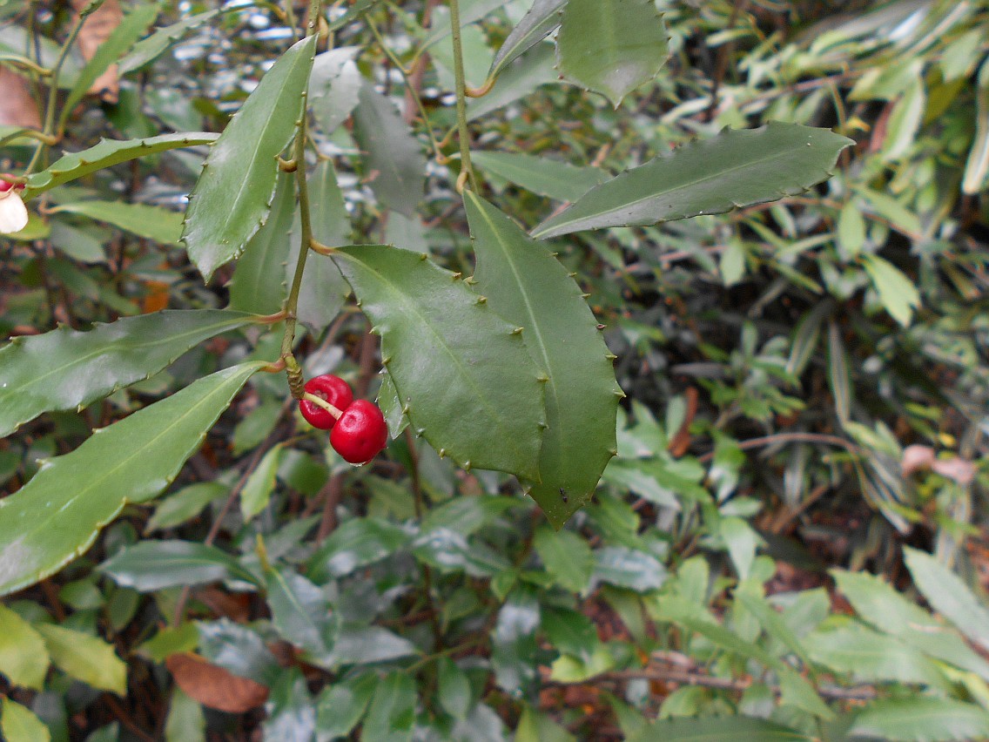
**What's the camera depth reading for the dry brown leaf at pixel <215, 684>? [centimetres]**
Relative to the camera, the dry brown leaf at pixel <215, 684> sits at a depth of 25.9 cm.

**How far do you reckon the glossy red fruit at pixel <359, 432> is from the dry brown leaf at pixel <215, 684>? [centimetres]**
The segment joining the glossy red fruit at pixel <359, 432> and the dry brown leaf at pixel <215, 684> has a length of 19.5 cm.

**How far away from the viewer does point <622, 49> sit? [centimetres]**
Point <622, 49> lies at roughly 10.1 cm from the camera.

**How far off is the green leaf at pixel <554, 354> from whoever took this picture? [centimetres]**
From the lens, the green leaf at pixel <554, 354> is about 10.3 cm away.

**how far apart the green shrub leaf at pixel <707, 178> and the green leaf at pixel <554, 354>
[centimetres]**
The distance from the green shrub leaf at pixel <707, 178> to the green leaf at pixel <554, 354> is 3.8 cm.

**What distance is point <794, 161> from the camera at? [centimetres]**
Judging by eye, point <794, 161> is 10.8 cm from the camera.

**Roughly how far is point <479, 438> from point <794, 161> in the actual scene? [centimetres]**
Point <794, 161> lies at a distance from point <479, 438> of about 6.2 cm.

